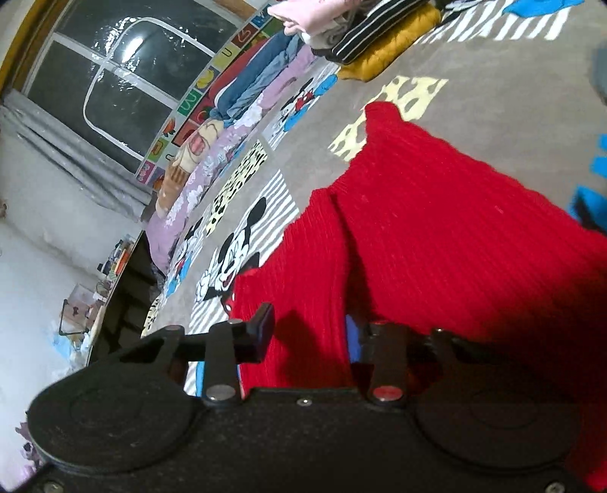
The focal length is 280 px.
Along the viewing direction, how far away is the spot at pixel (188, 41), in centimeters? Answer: That's 125.3 centimeters.
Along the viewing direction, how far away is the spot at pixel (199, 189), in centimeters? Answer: That's 121.7 centimeters.
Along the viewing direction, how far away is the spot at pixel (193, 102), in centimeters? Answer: That's 142.8 centimeters.
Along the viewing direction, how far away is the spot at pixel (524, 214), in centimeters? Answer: That's 9.8 centimeters.
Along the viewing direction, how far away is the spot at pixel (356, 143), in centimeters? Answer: That's 31.5 centimeters.
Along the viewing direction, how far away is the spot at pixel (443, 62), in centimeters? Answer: That's 24.5 centimeters.
